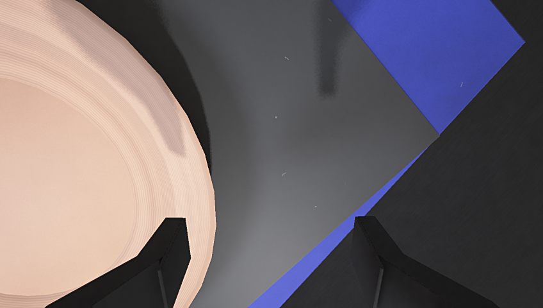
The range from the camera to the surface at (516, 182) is 929 mm.
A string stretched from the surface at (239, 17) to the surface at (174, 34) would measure 34 mm.
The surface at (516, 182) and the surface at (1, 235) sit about 1240 mm from each other.
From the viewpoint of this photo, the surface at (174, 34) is 143 mm away.
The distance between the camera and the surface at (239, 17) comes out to 143 mm.
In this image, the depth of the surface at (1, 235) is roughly 162 mm.
